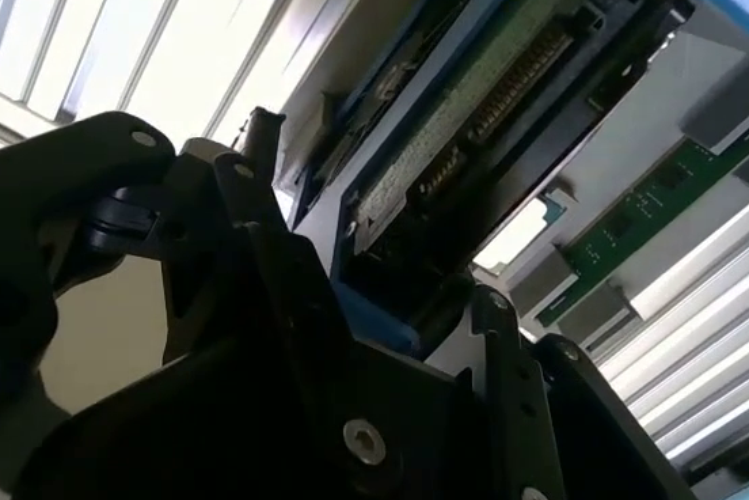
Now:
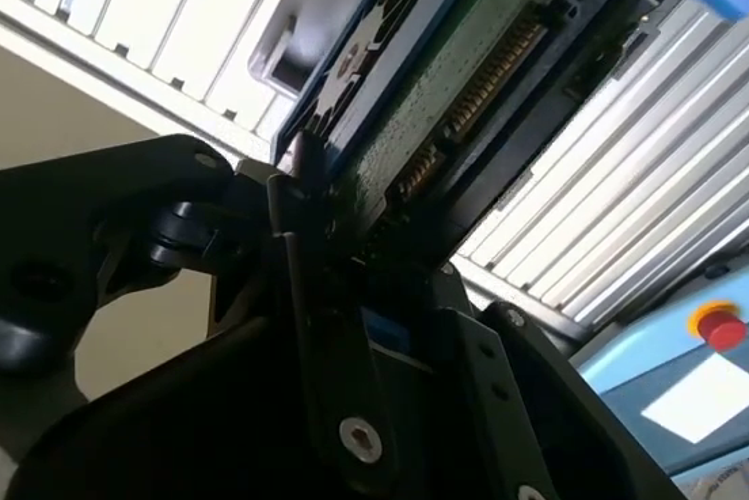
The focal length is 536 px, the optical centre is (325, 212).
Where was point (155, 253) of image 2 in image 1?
on the gripper
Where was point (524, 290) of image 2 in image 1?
hidden
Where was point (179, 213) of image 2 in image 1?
moved
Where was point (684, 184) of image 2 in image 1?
out of view
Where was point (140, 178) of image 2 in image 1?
on the gripper
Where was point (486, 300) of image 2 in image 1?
hidden
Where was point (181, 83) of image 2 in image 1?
hidden
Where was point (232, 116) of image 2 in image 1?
hidden
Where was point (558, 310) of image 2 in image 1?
hidden
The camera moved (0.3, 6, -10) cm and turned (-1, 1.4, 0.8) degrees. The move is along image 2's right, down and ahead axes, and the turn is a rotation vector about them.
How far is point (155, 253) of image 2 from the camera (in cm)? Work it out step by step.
Match in image 1: it moves with the camera, so can't triangulate
Estimated depth: about 9.8 cm
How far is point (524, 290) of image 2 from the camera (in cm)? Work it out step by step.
Match in image 1: hidden, so can't triangulate
Estimated depth: about 44.8 cm
